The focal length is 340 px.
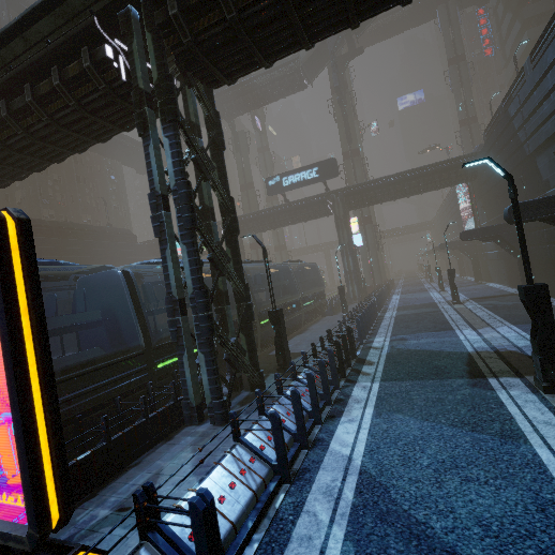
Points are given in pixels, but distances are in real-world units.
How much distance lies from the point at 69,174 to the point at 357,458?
55705mm

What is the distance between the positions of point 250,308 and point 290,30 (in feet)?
26.5

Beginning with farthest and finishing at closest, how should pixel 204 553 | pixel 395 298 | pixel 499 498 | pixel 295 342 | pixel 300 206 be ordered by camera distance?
pixel 300 206 > pixel 395 298 > pixel 295 342 > pixel 499 498 > pixel 204 553

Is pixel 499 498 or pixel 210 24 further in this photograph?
pixel 210 24

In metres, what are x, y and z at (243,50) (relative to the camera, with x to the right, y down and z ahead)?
(-0.99, -6.38, 9.65)

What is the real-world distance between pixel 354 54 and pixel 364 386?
47166 millimetres

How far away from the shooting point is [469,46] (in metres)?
74.9

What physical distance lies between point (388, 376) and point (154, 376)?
741cm

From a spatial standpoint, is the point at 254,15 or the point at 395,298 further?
the point at 395,298

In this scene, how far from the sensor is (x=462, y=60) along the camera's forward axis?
167 ft

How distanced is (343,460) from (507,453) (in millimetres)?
2751

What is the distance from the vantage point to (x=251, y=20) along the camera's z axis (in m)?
8.67

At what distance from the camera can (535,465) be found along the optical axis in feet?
18.9

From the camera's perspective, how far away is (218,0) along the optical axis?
28.6ft

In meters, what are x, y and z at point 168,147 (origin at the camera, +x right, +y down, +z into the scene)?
(-3.02, -3.58, 9.25)

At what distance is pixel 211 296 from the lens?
377 inches

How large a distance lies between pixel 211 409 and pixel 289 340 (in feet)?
39.5

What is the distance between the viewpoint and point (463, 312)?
69.2ft

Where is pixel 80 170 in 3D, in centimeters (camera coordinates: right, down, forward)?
(-2976, -1605, 4960)

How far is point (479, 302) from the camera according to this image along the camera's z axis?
2407cm

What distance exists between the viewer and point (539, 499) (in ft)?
16.4

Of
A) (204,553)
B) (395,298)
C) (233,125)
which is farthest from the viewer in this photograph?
(233,125)
